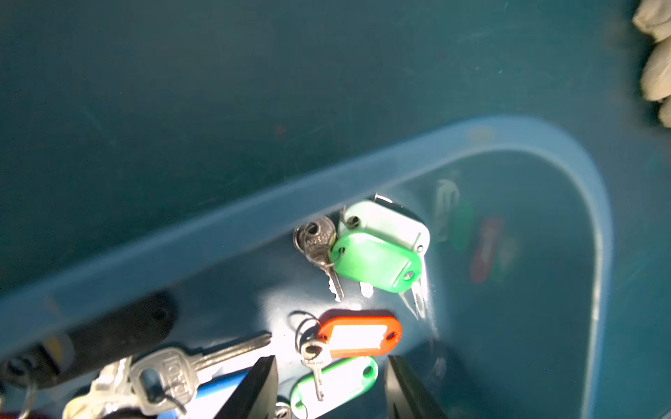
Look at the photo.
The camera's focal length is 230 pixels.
required lateral move for the green-tagged key at 369,259:
right
the green-tagged key at 369,259 forward offset from the jaw tips along the gripper's pointing direction (mm):
26
EE-frame vertical error the green-tagged key at 369,259 (mm; positive means up):
25
